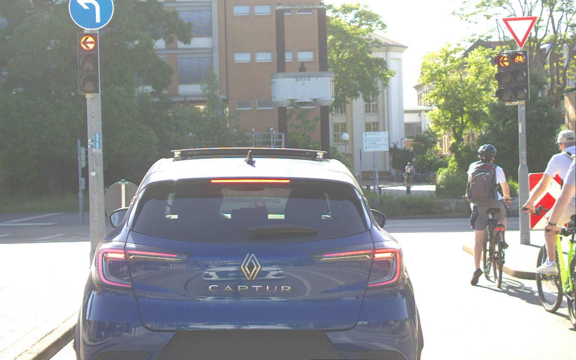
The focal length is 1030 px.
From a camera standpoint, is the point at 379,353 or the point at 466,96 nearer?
the point at 379,353

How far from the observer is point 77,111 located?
2016 inches

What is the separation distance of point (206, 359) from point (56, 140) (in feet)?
156

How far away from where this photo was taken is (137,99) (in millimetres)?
52987

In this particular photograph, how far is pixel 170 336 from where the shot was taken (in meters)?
4.82

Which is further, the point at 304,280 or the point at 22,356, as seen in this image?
the point at 22,356

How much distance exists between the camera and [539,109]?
1509 inches

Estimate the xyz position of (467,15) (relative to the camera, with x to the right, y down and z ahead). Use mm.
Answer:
(12047, -10609, 68152)

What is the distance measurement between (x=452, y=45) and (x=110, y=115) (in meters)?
35.5

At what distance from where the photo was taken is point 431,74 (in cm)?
7943

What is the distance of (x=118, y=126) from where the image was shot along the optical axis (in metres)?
62.2

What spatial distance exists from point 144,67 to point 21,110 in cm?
741

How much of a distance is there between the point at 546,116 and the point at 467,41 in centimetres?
3141

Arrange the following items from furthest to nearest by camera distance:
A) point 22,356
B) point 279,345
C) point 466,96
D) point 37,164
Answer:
point 466,96 > point 37,164 > point 22,356 > point 279,345

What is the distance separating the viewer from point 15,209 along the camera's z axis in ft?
168

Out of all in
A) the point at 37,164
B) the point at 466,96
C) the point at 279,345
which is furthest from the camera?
the point at 466,96

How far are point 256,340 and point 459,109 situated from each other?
73.4 m

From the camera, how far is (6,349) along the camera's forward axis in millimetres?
7864

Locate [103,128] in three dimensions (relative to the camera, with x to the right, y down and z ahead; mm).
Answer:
(-9439, -2454, 53178)

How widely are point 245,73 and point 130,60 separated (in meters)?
26.0

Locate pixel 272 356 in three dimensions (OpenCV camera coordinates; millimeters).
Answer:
(-63, 851, 4883)

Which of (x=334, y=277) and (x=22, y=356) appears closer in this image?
(x=334, y=277)

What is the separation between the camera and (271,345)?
4.80 meters
